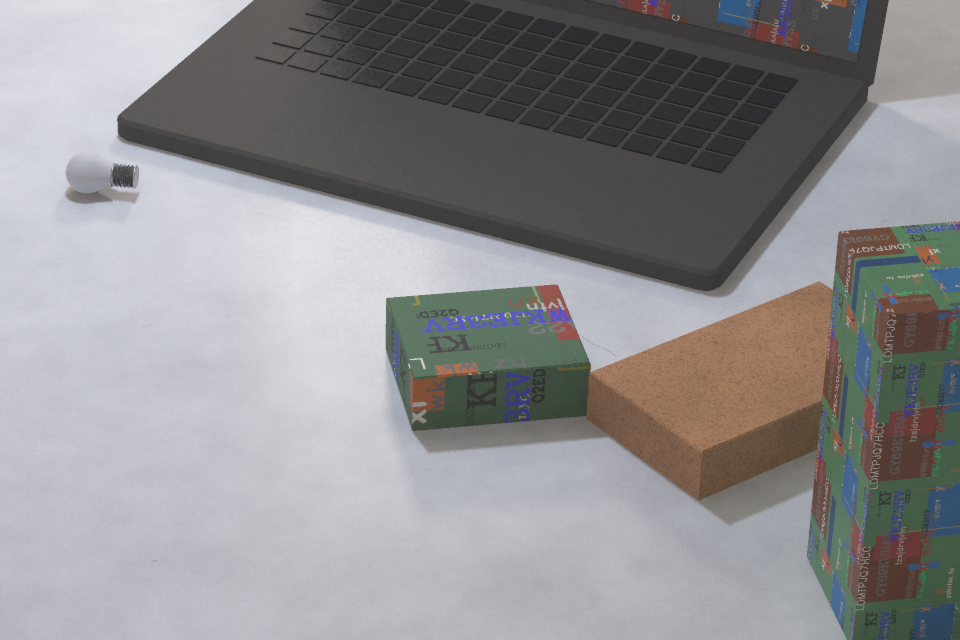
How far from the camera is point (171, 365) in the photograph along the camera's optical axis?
62.22 inches

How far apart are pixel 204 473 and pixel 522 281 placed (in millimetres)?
219

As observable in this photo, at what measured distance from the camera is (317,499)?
1493 mm

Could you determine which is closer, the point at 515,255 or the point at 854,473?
the point at 854,473

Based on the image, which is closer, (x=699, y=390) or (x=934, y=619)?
(x=934, y=619)

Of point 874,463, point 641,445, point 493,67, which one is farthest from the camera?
point 493,67

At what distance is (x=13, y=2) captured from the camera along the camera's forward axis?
1.89 meters

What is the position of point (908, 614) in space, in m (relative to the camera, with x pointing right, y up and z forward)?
(0.175, -0.121, 1.409)

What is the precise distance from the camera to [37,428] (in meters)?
1.53

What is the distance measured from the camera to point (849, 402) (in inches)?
54.59

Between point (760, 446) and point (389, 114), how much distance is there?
34.6cm

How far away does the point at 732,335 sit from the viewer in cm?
156.7

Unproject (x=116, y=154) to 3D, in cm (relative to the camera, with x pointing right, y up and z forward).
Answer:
(-18.4, 8.4, 174.5)

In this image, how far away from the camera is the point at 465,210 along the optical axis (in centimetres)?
168.6

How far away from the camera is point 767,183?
1715 millimetres

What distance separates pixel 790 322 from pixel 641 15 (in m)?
0.32

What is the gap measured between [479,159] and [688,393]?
250mm

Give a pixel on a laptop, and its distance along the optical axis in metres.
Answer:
(534, 114), 1.767 metres
